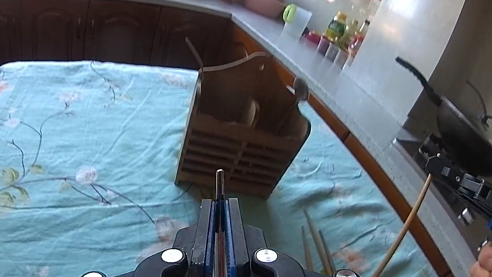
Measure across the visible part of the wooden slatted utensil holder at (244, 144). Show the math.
Physical size ≈ 14.6 cm
Edge pixels: (188, 114), (311, 128)
Apparent size = √((311 - 188)² + (128 - 114)²) = 124 px
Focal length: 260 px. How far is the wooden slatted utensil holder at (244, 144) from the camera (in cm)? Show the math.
Distance from the camera = focal length · physical size / apparent size = 260 · 14.6 / 124 = 30.6 cm
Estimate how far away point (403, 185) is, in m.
0.454
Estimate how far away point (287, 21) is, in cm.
120.7
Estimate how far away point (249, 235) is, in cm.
8.7
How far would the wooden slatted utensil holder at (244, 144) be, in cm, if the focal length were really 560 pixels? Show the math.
Distance from the camera = focal length · physical size / apparent size = 560 · 14.6 / 124 = 65.9 cm
